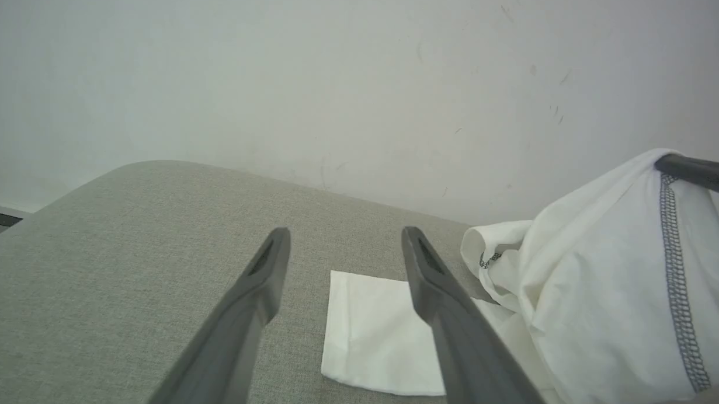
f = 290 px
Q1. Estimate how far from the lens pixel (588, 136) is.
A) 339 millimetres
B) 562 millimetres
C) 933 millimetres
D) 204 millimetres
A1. B)

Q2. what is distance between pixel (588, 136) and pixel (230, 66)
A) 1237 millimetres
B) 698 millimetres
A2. B)

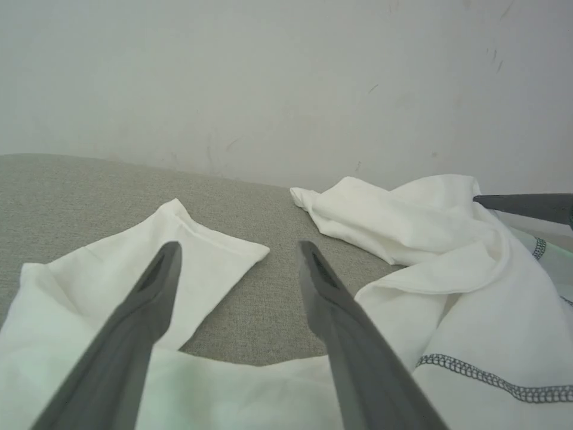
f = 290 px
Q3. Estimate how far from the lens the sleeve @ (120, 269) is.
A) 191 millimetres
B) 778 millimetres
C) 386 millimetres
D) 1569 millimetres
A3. A)

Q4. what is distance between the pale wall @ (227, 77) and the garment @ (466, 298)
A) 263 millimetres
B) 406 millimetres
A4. B)

